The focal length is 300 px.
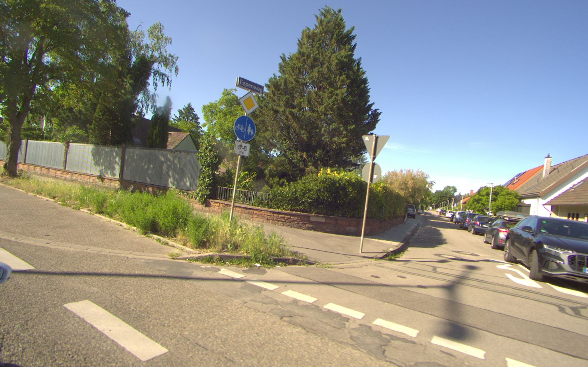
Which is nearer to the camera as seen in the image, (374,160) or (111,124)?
(374,160)

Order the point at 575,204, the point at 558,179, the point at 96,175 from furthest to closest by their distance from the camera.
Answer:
the point at 558,179 > the point at 575,204 > the point at 96,175

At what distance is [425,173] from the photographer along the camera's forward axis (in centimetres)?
4108

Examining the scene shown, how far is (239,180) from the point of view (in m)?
11.2

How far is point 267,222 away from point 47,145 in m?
18.1

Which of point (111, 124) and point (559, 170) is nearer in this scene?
point (111, 124)

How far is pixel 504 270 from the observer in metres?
8.94

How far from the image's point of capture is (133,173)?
47.5 ft

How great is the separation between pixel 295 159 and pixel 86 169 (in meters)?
15.5

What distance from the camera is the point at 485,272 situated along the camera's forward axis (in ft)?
27.1

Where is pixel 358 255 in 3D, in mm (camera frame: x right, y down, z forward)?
(1763, 1720, 8462)

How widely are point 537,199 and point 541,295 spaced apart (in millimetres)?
34636

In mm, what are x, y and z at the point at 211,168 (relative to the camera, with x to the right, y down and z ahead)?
(-3186, -851, 11440)

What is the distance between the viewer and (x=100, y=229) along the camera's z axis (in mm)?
6960

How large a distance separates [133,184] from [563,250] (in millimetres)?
15801

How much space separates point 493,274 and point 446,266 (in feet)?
3.76

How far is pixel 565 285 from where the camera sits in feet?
25.9

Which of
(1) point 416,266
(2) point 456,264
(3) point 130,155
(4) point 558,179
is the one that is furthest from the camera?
(4) point 558,179

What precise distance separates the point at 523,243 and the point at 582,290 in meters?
1.92

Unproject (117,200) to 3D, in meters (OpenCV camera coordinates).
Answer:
(-5.05, 0.23, 8.56)

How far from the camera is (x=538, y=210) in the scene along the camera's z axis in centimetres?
3253

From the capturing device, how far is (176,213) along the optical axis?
7066mm

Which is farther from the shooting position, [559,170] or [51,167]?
[559,170]
